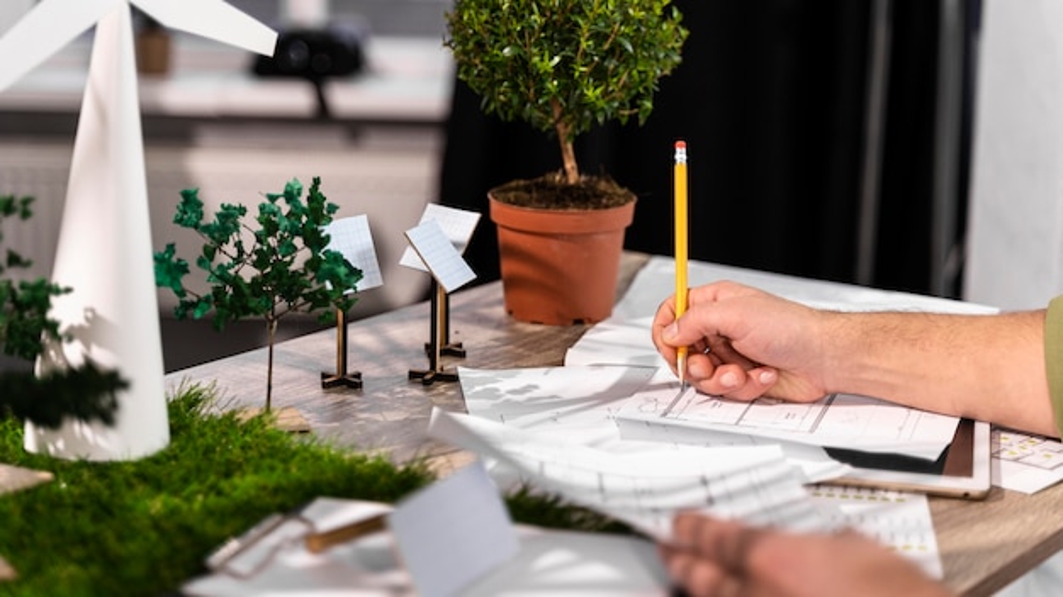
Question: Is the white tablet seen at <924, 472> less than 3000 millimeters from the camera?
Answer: yes

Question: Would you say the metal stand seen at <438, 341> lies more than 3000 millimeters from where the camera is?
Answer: no

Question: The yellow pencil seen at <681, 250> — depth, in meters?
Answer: 1.644 meters

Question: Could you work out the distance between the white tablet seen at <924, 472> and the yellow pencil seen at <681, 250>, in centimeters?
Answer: 26.6 centimeters

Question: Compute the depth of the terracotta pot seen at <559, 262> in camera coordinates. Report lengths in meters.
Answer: 1.844 meters

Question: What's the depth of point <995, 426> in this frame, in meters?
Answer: 1.616 meters

